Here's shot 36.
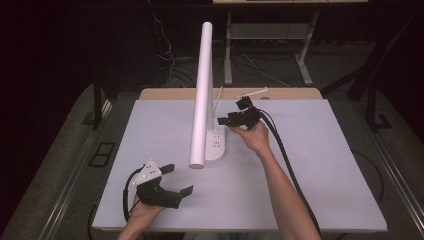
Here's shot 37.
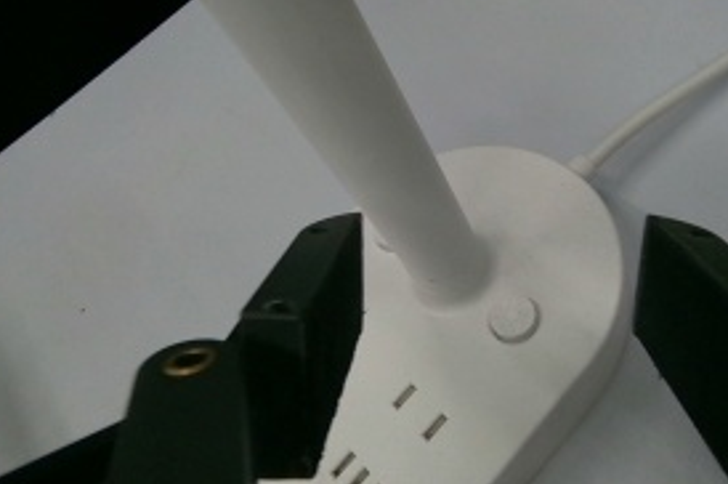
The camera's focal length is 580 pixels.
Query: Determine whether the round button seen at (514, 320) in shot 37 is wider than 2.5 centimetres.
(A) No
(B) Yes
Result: (A) No
